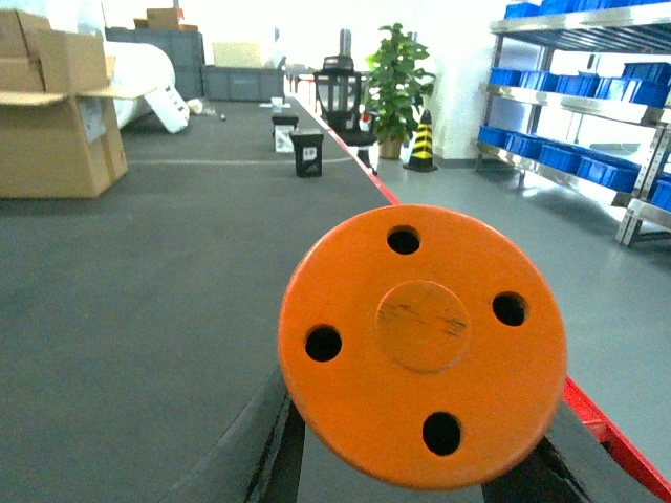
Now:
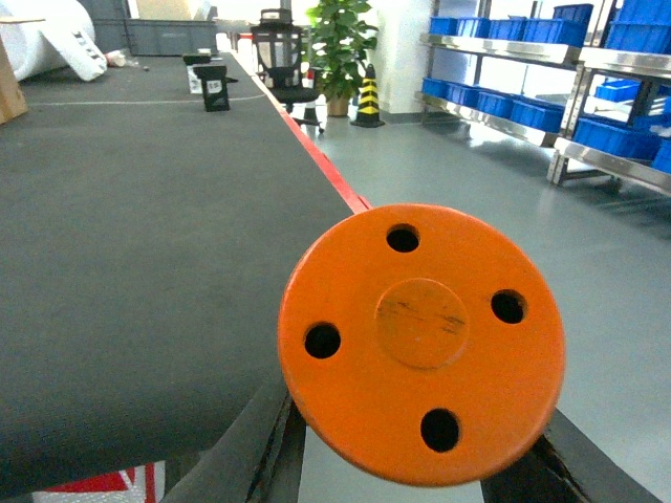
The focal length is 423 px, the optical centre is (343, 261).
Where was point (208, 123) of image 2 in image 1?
[305, 193]
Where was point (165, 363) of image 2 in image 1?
out of view
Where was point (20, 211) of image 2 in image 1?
[150, 312]
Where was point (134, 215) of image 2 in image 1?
[270, 326]
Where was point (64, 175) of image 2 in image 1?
[181, 261]
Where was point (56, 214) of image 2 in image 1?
[188, 320]
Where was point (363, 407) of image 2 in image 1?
moved
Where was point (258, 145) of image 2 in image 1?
hidden
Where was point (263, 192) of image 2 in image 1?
hidden
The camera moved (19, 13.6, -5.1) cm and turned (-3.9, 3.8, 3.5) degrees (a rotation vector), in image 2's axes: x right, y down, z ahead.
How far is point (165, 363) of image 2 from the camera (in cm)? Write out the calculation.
Same point in image 1: out of view, so can't triangulate
Estimated depth ≈ 39.6 cm
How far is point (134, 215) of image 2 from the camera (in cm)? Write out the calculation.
Same point in image 1: (270, 326)
Lens distortion: small
Without the rotation = (270, 326) rotated by (3.9, -3.8, -3.5) degrees = (245, 303)
Parallax in x = 245 - 134 = 111 px
Pixels from centre = 245 - 343 = -98 px
Depth = (focal length × move right - pixels from centre × move ahead) / parallax = (423 × 19 - (-98) × (-5.1)) / 111 = (8037 - 499.8) / 111 = 7537.2 / 111 = 67.9 cm
